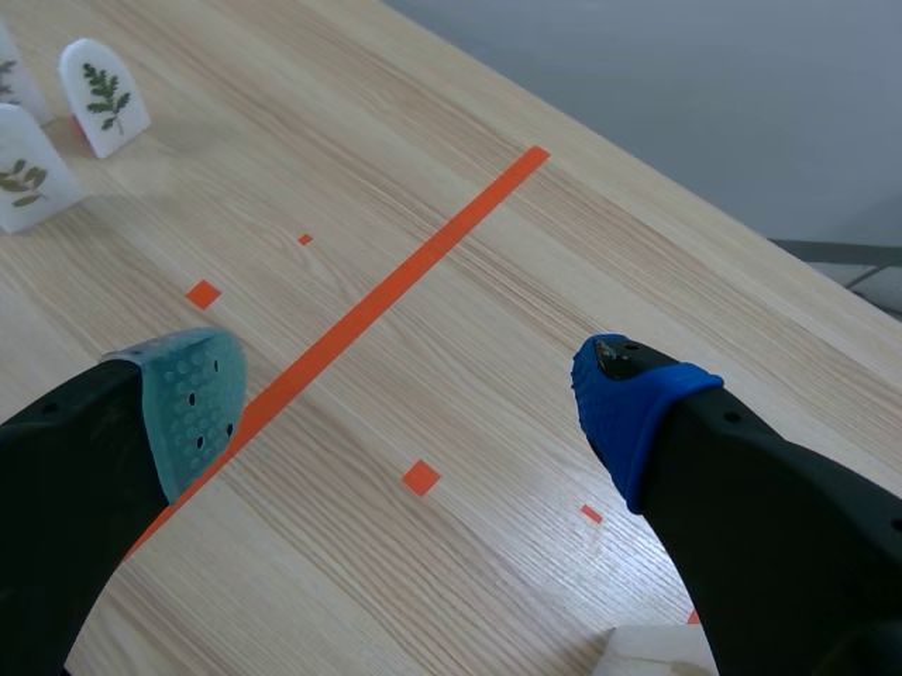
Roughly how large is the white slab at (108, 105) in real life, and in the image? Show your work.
Real size ≈ 8.8 cm
Edge pixels: (76, 41), (126, 141)
Size in the image = sqrt((126 - 76)^2 + (141 - 41)^2) = 112 px
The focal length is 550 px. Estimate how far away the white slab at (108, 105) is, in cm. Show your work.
Depth = focal length * real size / size in the image = 550 * 8.8 / 112 = 43.2 cm
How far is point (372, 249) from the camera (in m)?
0.456
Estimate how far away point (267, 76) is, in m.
0.534
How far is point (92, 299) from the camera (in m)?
0.400
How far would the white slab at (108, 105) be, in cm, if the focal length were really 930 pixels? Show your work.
Depth = focal length * real size / size in the image = 930 * 8.8 / 112 = 73.1 cm
